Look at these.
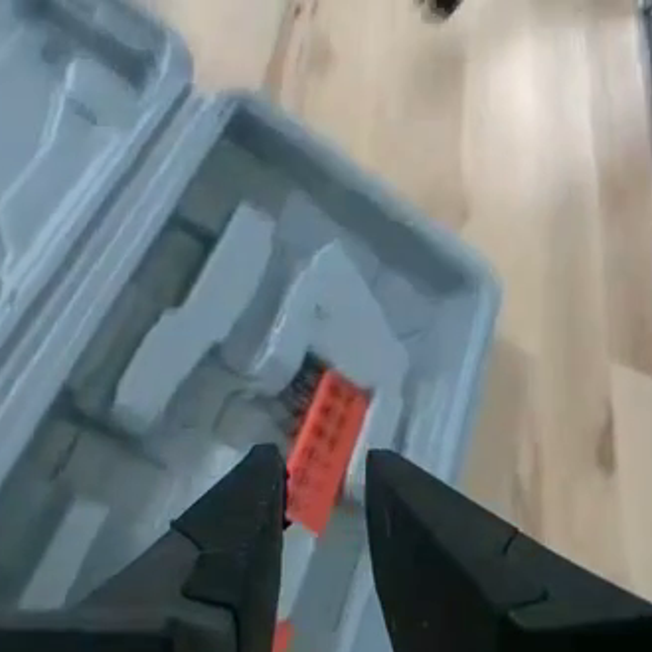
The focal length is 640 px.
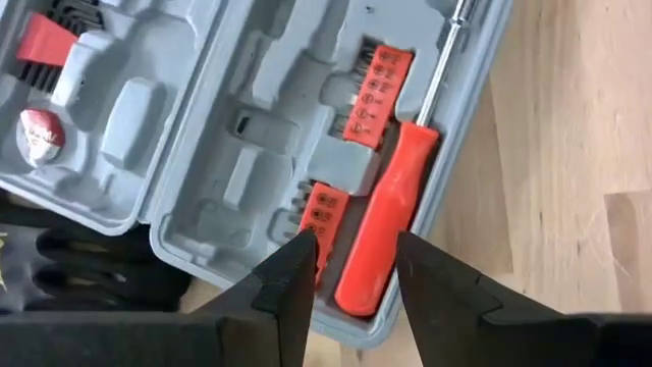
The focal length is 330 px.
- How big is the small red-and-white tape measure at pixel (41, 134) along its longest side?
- 3.0 cm
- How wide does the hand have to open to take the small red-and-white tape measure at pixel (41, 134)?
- 2.1 cm
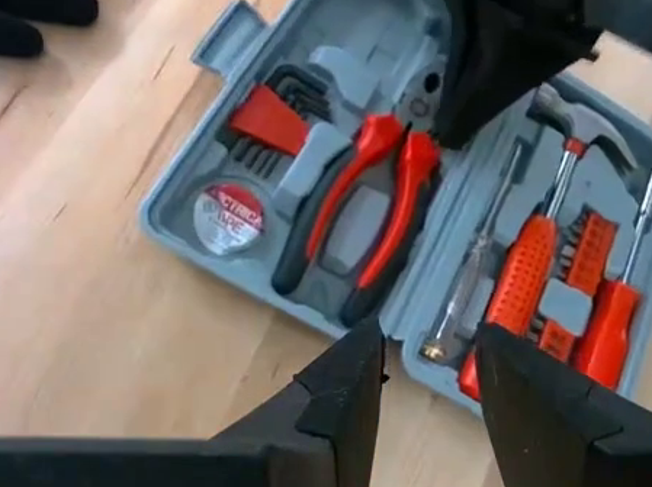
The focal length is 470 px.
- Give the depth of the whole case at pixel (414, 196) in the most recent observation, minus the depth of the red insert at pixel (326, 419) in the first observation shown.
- 4.7 cm
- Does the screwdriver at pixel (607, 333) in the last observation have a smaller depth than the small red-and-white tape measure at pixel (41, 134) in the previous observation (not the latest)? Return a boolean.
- false
